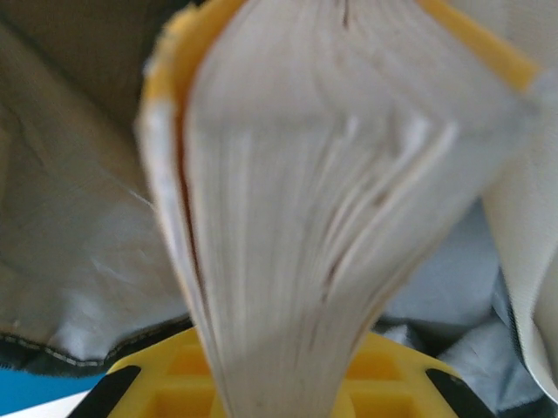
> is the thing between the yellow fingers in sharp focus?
no, it looks pretty blurry up close.
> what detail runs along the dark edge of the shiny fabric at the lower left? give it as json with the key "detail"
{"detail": "a line of stitching"}
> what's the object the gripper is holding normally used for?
reading
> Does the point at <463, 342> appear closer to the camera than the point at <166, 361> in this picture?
No
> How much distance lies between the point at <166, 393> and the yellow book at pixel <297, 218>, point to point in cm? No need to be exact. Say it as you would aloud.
Four centimetres
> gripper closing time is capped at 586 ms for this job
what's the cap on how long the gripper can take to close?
the closing time is capped at 586 ms.
